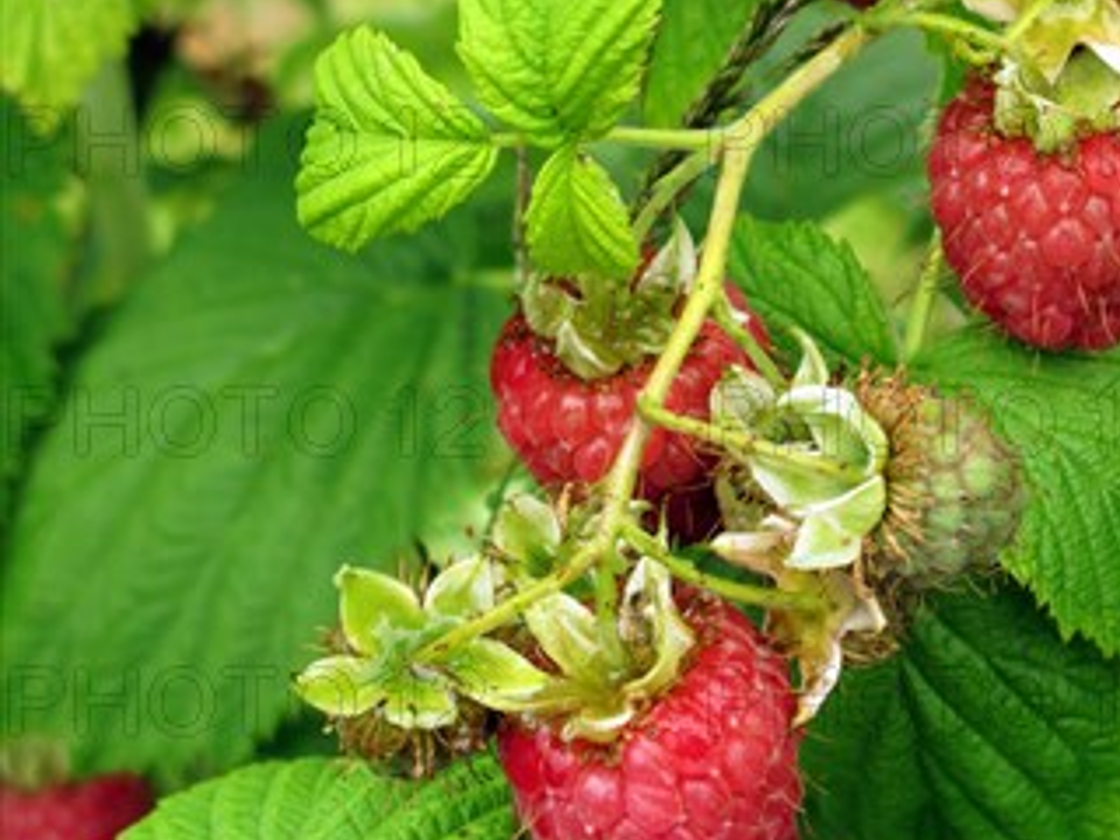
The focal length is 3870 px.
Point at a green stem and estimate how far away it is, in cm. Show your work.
Location: (719, 253)
Edge pixels: (600, 547), (859, 22)
Size in pixels = √((859 − 600)² + (547 − 22)²) = 585 px
Real size ≈ 4.2 cm
Distance from the camera = focal length × real size ÷ size in pixels = 3870 × 4.2 ÷ 585 = 27.8 cm
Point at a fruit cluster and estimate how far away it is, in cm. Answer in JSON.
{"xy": [687, 351], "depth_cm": 27.8}
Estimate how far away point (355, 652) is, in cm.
27.3
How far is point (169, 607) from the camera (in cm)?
39.2
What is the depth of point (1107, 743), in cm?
31.7
